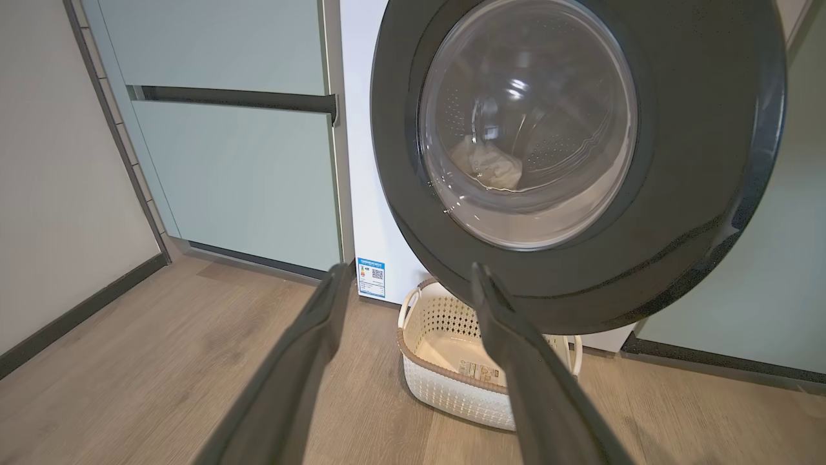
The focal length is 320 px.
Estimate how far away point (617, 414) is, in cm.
57.6
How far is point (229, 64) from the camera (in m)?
0.565
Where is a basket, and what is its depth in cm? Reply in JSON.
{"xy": [454, 376], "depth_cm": 46.5}
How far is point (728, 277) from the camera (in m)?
0.507
